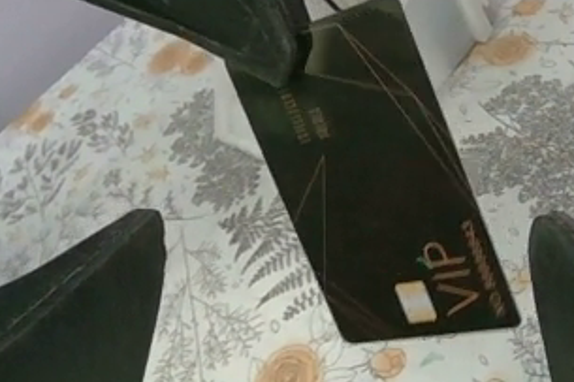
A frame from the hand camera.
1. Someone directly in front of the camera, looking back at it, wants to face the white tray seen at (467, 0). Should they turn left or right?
Left
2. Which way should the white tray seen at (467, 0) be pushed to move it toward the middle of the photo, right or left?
Left
